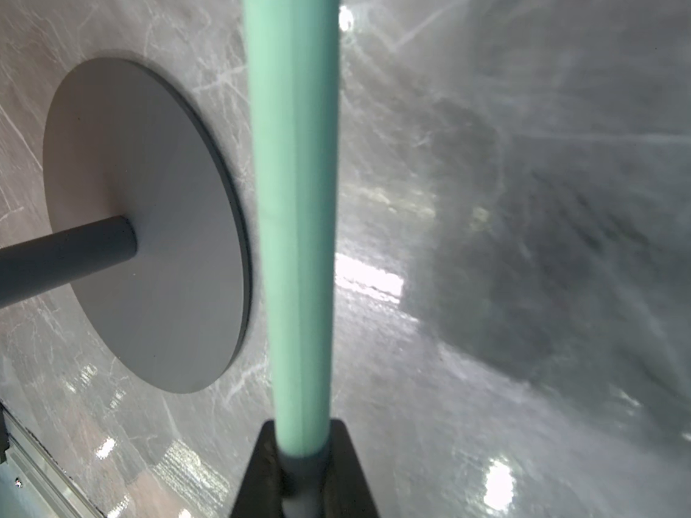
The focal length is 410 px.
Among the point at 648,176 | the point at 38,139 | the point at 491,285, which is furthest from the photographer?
the point at 38,139

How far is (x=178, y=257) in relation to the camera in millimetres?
159

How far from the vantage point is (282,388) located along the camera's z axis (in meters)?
0.079

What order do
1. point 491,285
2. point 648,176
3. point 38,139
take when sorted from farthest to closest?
point 38,139, point 491,285, point 648,176

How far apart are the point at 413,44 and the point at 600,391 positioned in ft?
0.283

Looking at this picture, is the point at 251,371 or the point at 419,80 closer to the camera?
the point at 419,80

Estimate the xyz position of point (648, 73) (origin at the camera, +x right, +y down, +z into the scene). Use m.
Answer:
(0.056, -0.033, 0.079)

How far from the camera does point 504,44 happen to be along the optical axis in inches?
3.44

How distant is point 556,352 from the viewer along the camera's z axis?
10.5cm

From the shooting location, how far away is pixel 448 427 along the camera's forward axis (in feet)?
0.419

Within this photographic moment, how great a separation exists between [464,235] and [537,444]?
5.3 centimetres

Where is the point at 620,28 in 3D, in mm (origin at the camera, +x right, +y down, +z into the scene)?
(51, -40, 78)

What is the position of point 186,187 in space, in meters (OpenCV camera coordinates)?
(-0.059, -0.025, 0.144)

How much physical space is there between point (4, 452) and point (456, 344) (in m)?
0.480

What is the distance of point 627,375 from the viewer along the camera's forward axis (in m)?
0.099

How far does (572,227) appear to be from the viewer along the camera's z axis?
9.4 cm

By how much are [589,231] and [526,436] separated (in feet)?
0.175

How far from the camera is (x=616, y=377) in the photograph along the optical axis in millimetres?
100

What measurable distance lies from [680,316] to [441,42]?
0.236 ft

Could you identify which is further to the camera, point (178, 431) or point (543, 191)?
point (178, 431)

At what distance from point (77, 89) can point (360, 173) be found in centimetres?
13.7

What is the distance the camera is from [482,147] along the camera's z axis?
9.7 cm

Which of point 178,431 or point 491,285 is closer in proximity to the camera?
point 491,285
